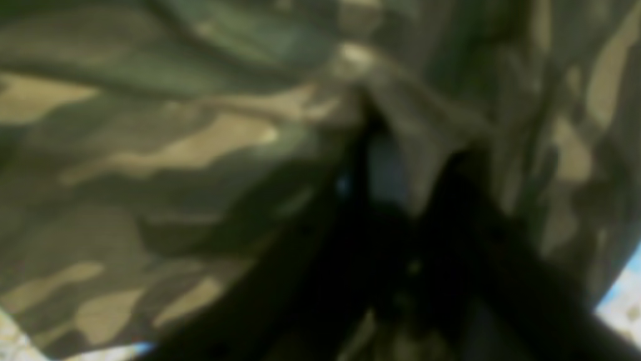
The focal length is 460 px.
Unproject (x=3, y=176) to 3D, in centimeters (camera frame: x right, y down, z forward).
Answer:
(-8.0, -0.1, 13.1)

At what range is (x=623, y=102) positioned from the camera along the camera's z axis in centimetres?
13.4

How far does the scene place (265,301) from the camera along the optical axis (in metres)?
0.07

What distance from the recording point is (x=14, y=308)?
0.463ft

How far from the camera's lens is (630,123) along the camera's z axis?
0.447ft

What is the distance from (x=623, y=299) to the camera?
17.3 cm

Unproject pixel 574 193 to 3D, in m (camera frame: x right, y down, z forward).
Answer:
(0.084, 0.004, 0.139)

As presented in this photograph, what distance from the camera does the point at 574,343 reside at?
5.5cm

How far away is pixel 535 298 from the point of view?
64 millimetres

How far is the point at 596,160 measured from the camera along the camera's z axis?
137mm

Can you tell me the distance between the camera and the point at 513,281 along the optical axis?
0.07m
